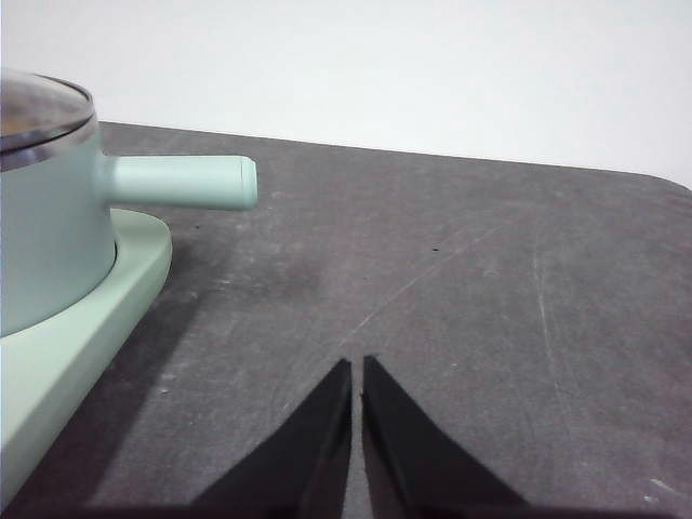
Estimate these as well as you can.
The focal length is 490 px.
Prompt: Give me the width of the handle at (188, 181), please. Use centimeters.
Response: 2.7 centimeters

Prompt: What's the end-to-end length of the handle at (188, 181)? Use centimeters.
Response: 8.0 centimeters

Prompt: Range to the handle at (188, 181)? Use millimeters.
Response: 267 millimeters

